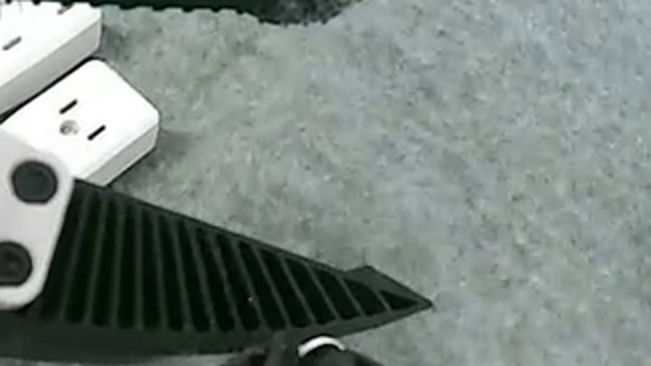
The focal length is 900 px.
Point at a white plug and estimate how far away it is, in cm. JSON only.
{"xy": [90, 121], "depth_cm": 27.2}
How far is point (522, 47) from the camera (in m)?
0.358
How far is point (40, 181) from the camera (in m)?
0.114
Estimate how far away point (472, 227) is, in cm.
31.4
